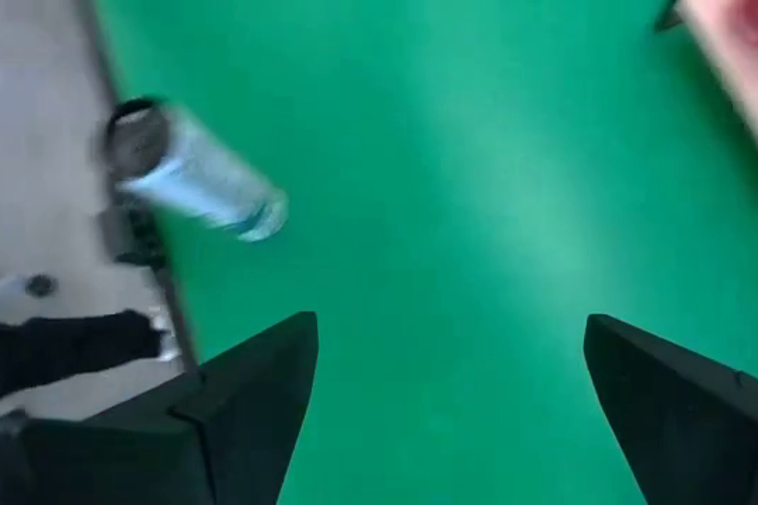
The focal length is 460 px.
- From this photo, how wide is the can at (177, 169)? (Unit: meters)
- 0.059m
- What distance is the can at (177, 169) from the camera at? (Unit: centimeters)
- 28.0cm
